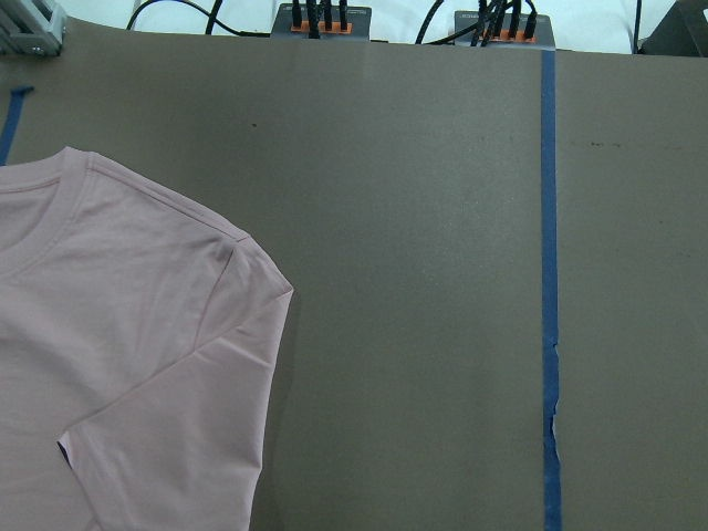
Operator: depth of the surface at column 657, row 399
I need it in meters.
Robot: 0.318 m.
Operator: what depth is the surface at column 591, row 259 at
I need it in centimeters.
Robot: 34.4 cm.
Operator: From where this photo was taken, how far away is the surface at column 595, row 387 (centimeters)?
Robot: 32.1 cm.
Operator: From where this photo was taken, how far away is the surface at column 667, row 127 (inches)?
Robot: 14.6 in.
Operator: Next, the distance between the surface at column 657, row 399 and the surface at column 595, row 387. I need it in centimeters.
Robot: 3.8 cm.
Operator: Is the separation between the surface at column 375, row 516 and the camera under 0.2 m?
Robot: No.
